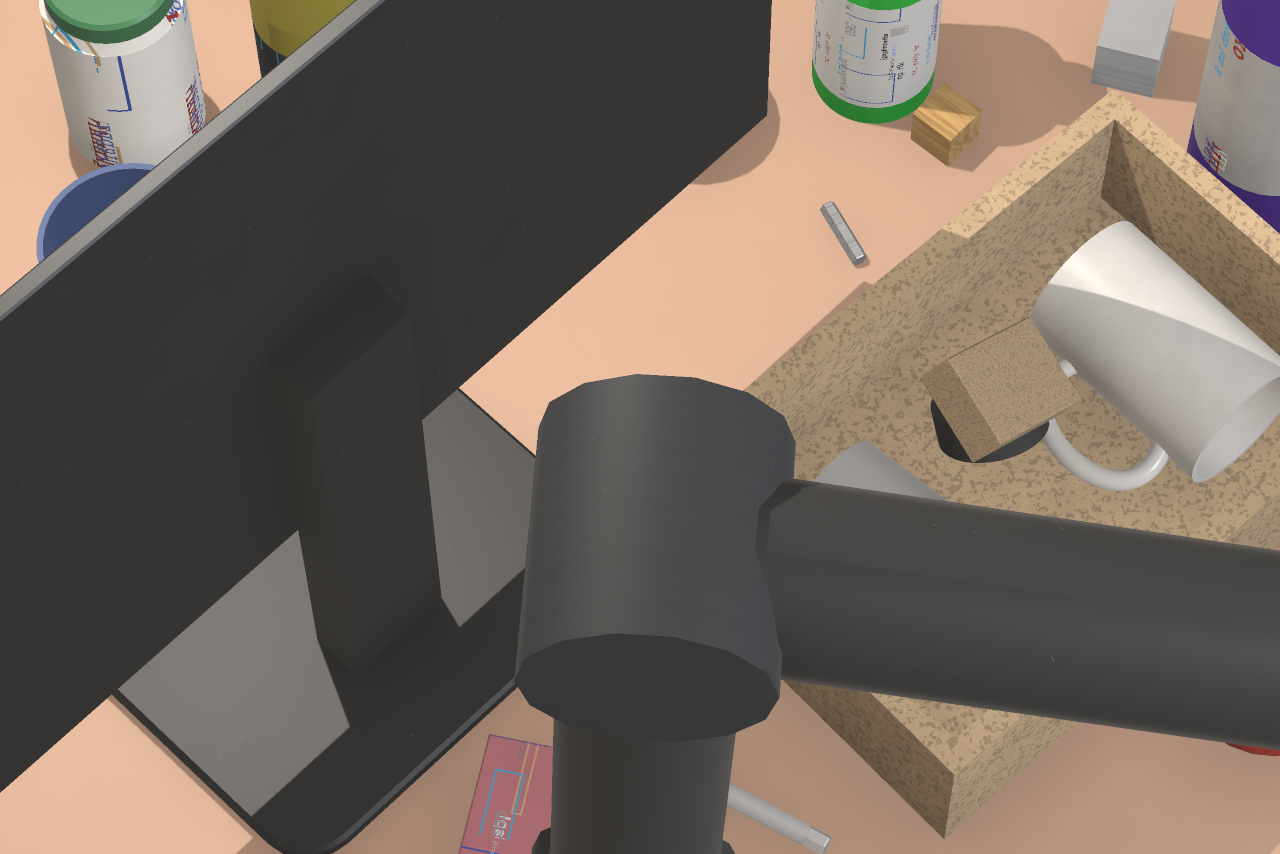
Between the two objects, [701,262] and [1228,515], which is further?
[701,262]

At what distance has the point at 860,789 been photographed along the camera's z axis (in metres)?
1.895

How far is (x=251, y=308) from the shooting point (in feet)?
5.380

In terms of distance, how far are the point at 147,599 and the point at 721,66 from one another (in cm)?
34.5

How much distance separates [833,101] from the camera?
2053 mm

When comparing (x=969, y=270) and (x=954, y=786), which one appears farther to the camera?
(x=969, y=270)

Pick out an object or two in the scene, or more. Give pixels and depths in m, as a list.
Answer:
- block [1133, 45]: 2.036 m

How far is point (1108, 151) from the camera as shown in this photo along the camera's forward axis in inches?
78.56

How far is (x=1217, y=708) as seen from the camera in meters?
1.337

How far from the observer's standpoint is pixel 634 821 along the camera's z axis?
4.762 feet

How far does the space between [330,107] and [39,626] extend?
26.0 centimetres

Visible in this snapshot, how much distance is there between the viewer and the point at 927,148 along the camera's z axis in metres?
2.047

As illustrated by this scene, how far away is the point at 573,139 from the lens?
1.768 meters

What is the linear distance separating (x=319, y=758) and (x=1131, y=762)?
36.8 centimetres

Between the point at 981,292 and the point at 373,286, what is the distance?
1.355 ft

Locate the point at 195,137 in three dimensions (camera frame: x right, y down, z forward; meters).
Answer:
(-0.162, -0.105, 1.525)

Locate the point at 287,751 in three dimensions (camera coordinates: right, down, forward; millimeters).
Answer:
(-159, 147, 1894)

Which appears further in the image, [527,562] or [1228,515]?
[1228,515]
